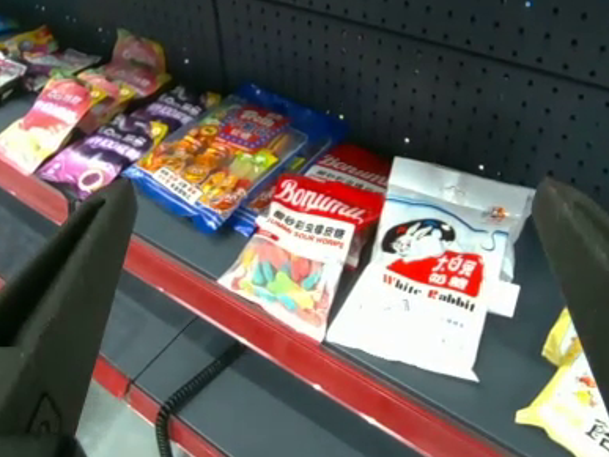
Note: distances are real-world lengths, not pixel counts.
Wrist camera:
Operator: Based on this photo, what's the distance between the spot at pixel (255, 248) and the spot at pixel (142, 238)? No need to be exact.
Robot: 141 mm.
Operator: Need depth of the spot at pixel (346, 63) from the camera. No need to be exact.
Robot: 652 mm.
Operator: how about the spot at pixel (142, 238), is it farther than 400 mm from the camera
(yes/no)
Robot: Yes.
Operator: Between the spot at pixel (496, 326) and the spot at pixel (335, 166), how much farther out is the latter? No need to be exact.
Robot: 147 mm.
